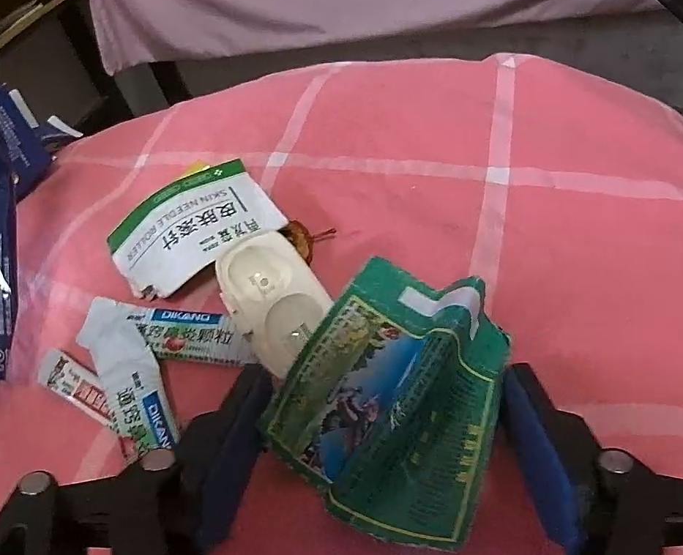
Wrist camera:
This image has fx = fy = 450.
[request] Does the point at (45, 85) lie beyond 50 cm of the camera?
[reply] Yes
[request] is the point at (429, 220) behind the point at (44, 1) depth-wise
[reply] No
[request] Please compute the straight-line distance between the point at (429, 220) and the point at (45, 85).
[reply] Straight line: 144.8 cm.
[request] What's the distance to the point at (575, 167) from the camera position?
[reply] 16.7 cm, roughly.
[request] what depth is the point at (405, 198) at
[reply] It's about 18.0 cm away.
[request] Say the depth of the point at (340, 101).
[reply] About 23.1 cm from the camera.
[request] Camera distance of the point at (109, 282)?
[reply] It's 18.6 cm away.
